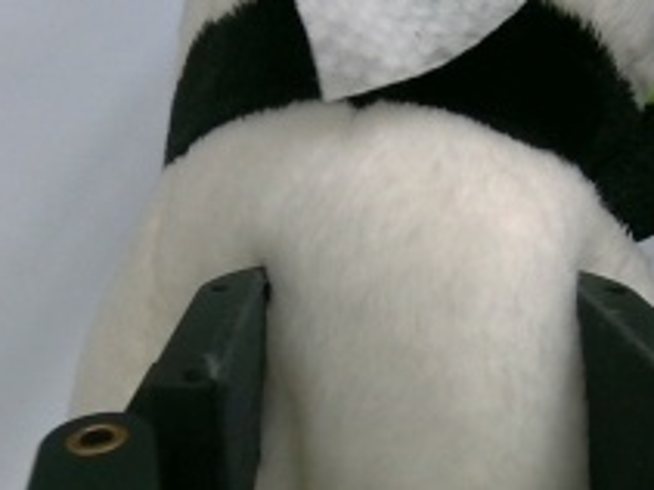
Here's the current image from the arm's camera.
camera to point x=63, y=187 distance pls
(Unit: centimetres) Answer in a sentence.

Point x=63, y=187 has a depth from the camera of 27.0 cm.

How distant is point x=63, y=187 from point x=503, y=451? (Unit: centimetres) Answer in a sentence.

Taking depth into account, point x=503, y=451 and point x=63, y=187 are 22.9 cm apart.

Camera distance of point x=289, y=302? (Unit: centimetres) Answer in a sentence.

Judging by eye, point x=289, y=302 is 10.0 cm from the camera.

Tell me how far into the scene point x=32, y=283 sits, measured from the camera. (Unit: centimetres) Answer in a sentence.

Point x=32, y=283 has a depth from the camera of 24.0 cm.

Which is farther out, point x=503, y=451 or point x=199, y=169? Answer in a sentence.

Comparing point x=199, y=169 and point x=503, y=451, the more distant object is point x=199, y=169.

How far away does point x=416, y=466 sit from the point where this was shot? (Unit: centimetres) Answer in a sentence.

In camera coordinates, point x=416, y=466 has a depth of 10.3 cm.

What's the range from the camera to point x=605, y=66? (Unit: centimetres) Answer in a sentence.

From the viewpoint of this photo, point x=605, y=66 is 13.8 cm away.

